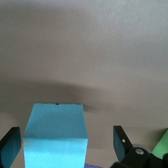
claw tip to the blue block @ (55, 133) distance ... 1.5 cm.
